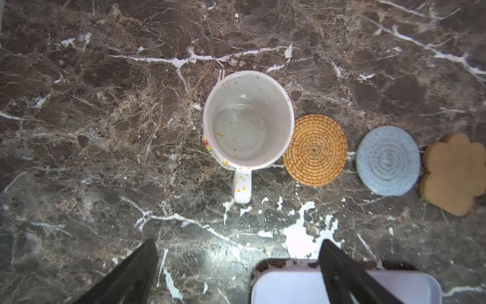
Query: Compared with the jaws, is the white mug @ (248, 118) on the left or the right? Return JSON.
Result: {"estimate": "right"}
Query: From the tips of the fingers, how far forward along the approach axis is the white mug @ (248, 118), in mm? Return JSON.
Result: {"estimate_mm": 189}
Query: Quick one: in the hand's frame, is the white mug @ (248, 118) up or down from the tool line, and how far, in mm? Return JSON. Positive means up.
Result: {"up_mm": 14}
